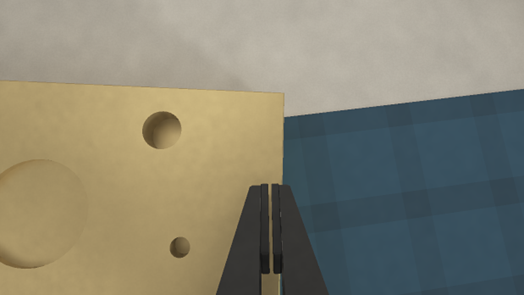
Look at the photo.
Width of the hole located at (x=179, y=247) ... 0.3 in
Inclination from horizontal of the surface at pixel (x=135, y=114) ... 0°
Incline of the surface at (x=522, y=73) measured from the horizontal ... 0°
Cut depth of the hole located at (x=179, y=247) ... 0.3 in
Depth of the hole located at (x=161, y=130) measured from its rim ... 0.5 in
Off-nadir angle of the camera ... 8°
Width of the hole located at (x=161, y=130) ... 0.6 in
